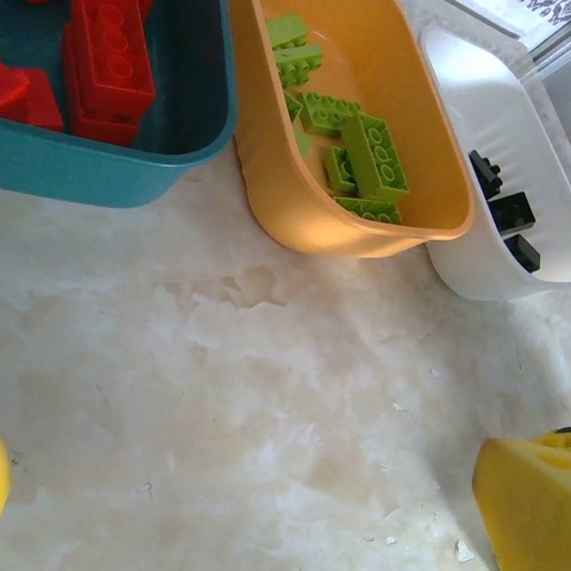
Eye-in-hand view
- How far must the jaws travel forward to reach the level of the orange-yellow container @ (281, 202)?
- Approx. 19.8 cm.
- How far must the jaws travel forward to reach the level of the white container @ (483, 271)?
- Approx. 25.0 cm.
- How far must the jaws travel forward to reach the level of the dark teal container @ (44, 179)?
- Approx. 14.4 cm.
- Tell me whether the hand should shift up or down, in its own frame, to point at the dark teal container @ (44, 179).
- Go up.
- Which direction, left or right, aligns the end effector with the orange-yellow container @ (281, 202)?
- I'm going with right.
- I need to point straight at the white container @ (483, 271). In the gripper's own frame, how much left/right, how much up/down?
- Go 18.1 cm to the right and 6.9 cm down.
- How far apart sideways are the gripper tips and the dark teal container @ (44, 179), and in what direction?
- 9.0 cm to the left, roughly.
